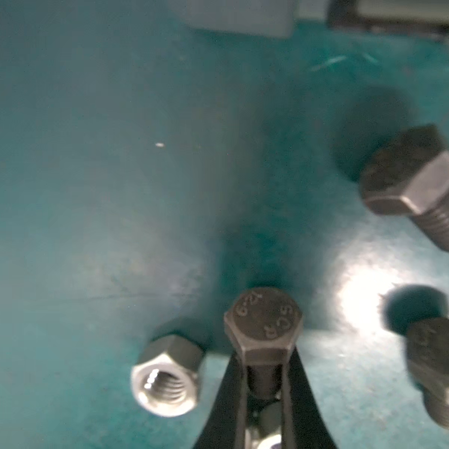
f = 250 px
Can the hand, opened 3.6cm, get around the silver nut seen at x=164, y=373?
Yep.

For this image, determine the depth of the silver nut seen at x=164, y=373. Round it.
It's roughly 10cm from the lens.

